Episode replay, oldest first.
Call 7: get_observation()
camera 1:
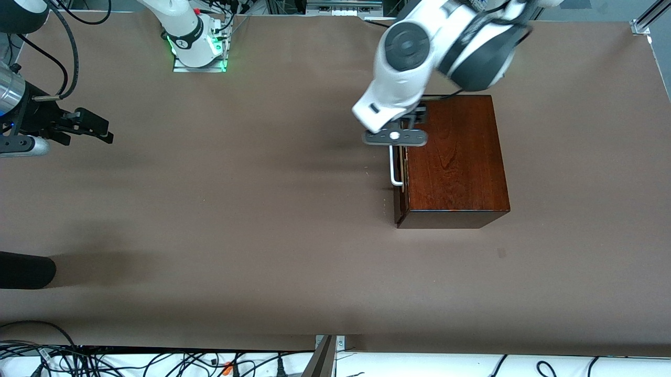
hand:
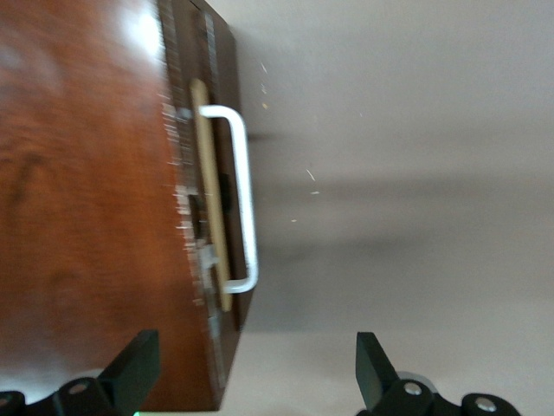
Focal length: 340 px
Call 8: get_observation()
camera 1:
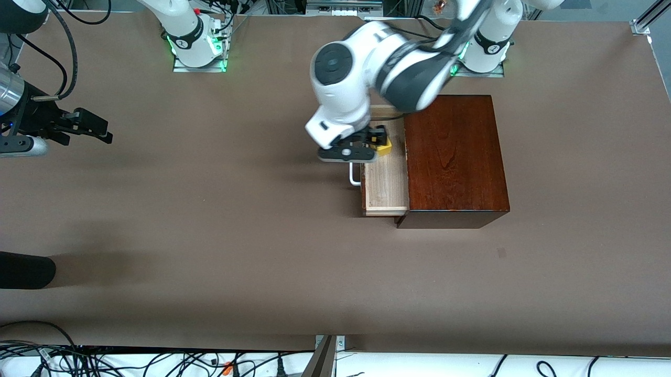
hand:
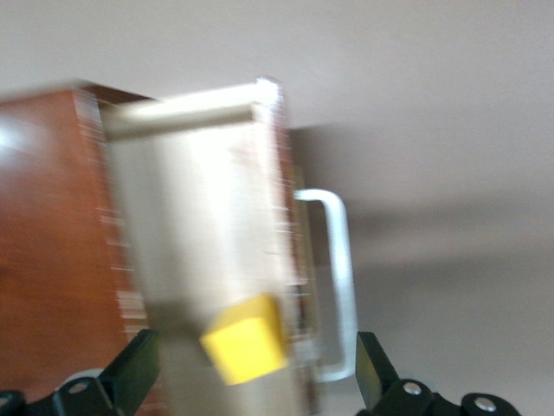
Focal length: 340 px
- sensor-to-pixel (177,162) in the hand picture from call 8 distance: 0.28 m
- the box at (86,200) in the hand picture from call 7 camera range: 0.24 m
